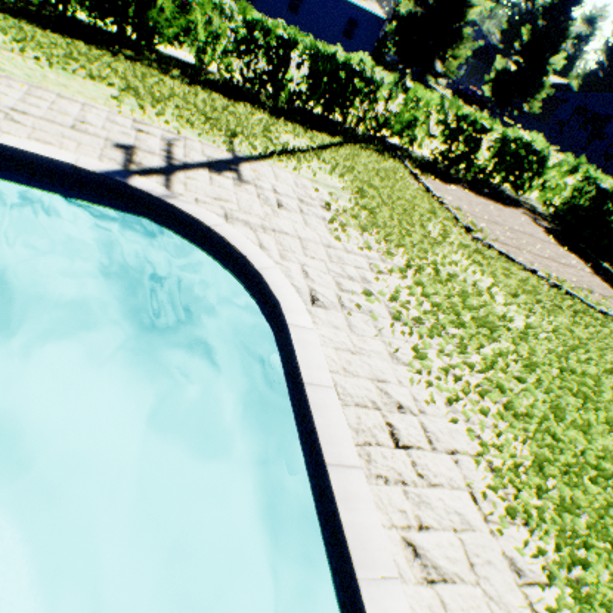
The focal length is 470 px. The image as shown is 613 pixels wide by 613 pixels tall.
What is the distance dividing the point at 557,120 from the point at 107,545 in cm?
5850

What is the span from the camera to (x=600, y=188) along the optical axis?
14287mm

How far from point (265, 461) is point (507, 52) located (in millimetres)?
87379

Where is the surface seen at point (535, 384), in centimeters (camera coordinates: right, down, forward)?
(270, 95, 567)

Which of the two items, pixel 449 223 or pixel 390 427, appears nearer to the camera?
pixel 390 427

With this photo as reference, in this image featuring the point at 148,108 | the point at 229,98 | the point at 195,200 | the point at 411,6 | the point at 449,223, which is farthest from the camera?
the point at 411,6

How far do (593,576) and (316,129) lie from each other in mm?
11472

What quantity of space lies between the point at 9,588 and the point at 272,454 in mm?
2891

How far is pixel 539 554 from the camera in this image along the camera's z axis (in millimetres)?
3571

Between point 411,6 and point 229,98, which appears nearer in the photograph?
point 229,98

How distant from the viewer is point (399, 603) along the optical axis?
2.77 meters

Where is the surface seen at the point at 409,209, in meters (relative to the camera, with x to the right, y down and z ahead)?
(2.13, -1.99, 10.10)

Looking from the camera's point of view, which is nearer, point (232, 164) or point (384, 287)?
point (384, 287)

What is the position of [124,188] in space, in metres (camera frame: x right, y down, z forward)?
(-2.28, -1.46, 5.93)

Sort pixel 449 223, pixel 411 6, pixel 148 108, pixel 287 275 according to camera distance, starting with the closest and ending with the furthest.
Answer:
pixel 287 275 < pixel 148 108 < pixel 449 223 < pixel 411 6

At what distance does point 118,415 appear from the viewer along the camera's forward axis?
6.65 metres

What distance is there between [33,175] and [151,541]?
4.60 m

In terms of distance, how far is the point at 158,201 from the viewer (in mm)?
5935

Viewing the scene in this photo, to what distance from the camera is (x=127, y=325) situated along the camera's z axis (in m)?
6.99

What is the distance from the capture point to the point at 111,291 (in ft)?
22.1

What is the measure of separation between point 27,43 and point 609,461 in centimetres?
1121

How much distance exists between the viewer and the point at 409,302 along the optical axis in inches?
250

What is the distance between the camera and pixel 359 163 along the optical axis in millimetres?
11313
